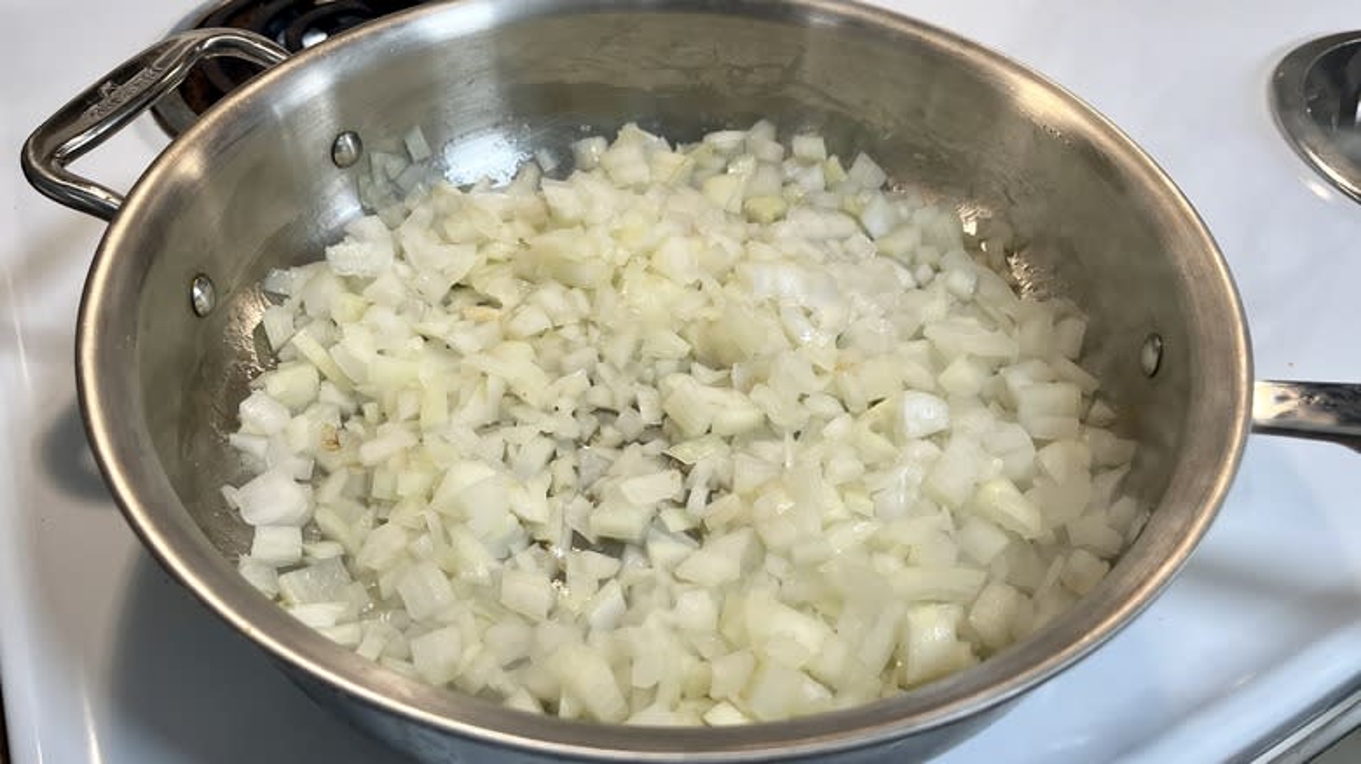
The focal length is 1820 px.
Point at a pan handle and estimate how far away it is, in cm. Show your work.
Location: (121, 110)
Edge pixels: (30, 180), (236, 30)
Size in the image = √((236 - 30)² + (180 - 30)²) = 255 px
Actual size ≈ 8.3 cm
Distance from the camera = focal length · actual size / size in the image = 1820 · 8.3 / 255 = 59.2 cm
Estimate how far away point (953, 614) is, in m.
0.561
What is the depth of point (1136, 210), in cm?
60.1
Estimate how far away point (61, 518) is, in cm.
59.5
